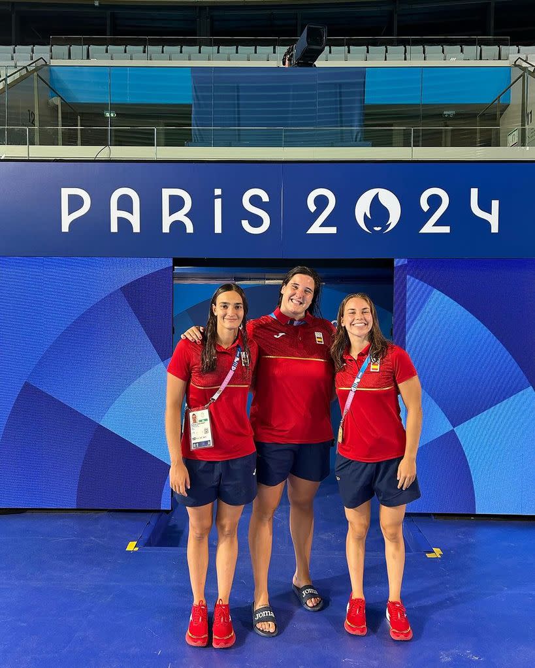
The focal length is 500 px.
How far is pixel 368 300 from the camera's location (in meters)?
2.35

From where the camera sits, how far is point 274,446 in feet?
7.99

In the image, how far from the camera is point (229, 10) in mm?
14539

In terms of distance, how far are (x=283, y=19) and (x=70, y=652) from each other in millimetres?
16324

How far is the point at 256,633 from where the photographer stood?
7.84ft

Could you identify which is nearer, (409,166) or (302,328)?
(302,328)

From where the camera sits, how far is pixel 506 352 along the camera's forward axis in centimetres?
367

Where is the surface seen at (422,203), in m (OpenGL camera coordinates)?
(1.11, 0.93, -3.59)

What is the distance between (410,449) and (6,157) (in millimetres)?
3457

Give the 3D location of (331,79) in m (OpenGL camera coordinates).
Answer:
(0.53, 2.10, -4.16)

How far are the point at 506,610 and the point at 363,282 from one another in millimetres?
3351

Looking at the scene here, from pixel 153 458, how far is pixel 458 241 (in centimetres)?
273

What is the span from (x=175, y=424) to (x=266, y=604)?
3.35 feet

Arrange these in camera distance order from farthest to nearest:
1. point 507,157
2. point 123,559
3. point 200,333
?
point 507,157 → point 123,559 → point 200,333

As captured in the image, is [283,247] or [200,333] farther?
[283,247]

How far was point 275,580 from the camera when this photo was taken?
289 cm

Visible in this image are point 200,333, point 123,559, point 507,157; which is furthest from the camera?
point 507,157

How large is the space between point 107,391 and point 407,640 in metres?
2.52

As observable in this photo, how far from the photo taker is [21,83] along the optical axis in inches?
164

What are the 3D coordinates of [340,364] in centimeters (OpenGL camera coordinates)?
(34, -14, -238)

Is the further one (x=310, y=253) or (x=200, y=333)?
(x=310, y=253)

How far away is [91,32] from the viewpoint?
15.4 metres

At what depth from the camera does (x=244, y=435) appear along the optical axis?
2314 millimetres
